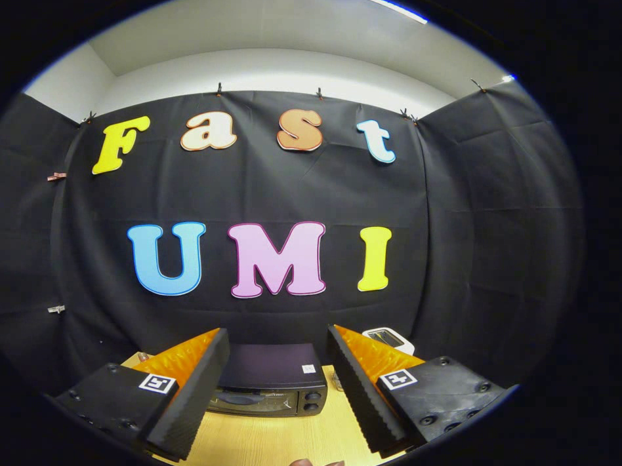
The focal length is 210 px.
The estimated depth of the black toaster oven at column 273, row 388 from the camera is 33 cm.
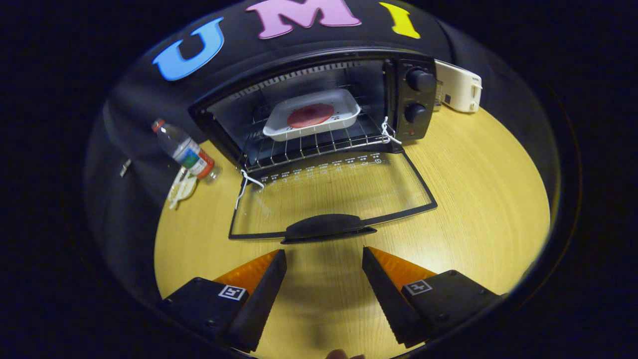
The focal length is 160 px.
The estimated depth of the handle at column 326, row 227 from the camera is 21 cm.
